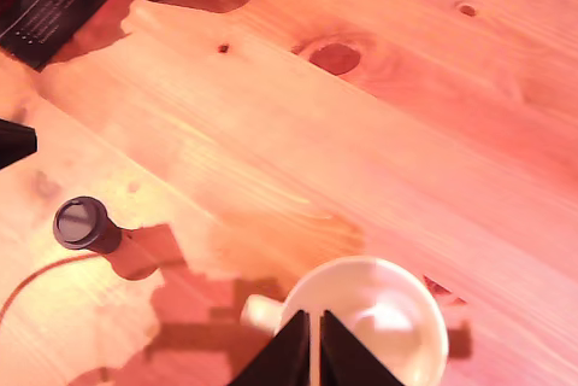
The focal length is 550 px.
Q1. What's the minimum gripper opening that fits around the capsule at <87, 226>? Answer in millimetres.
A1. 45 millimetres

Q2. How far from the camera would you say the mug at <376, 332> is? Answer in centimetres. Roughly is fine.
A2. 29 centimetres

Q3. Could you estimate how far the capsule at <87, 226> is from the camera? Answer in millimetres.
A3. 355 millimetres

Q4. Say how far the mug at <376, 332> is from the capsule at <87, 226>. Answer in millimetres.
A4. 198 millimetres

